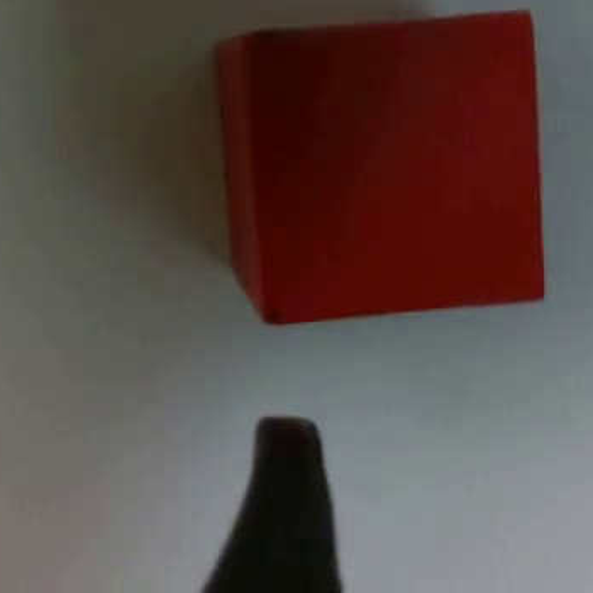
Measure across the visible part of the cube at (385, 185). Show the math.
Physical span ≈ 5.0 cm
Edges: (372, 24), (396, 312)
Apparent span = √((396 - 372)² + (312 - 24)²) = 289 px
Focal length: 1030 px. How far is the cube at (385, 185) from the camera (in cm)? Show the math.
Distance = focal length × physical span / apparent span = 1030 × 5.0 / 289 = 17.8 cm
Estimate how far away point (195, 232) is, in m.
0.23
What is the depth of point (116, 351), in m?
0.23
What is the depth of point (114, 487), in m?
0.23
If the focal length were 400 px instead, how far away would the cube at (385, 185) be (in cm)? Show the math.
Distance = focal length × physical span / apparent span = 400 × 5.0 / 289 = 6.9 cm
